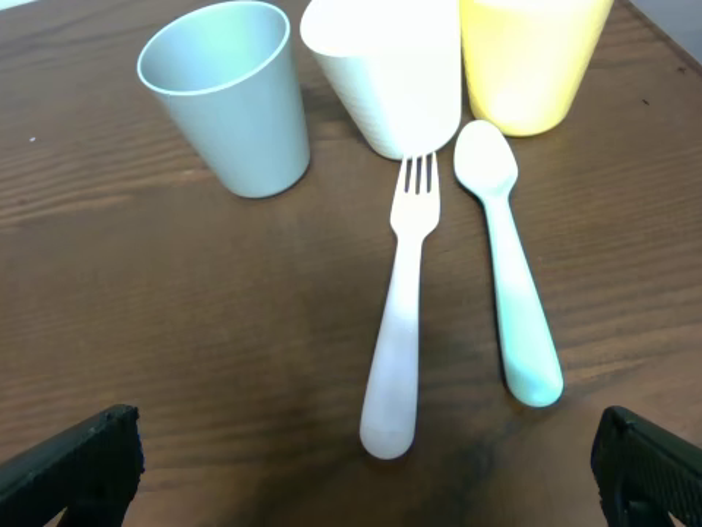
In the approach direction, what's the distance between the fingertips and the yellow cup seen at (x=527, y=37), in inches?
about 6.7 inches

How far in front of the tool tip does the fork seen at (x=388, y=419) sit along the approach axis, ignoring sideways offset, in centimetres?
about 7.1 centimetres

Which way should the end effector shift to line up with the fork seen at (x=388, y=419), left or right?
right

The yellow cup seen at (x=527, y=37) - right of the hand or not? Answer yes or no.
yes

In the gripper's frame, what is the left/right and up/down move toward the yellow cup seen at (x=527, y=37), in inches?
3.0 inches right, then 2.8 inches up

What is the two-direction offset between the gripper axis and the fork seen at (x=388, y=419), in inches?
0.5 inches right, then 2.6 inches down

